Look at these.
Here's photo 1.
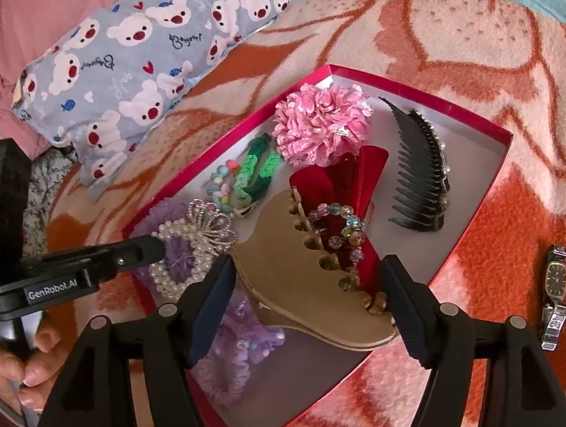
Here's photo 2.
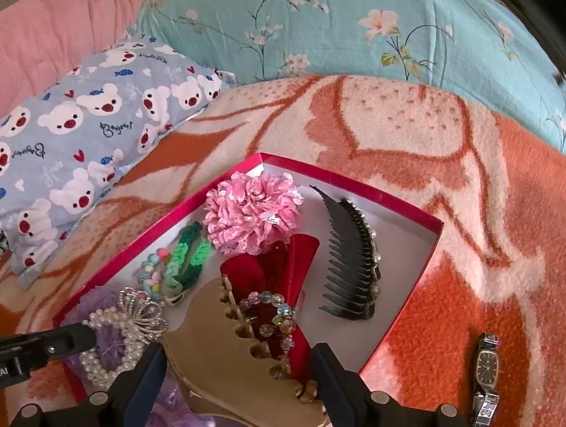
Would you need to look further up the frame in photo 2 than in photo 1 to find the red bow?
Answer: no
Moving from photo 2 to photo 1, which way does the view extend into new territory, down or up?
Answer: down
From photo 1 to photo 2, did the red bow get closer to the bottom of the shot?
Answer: yes
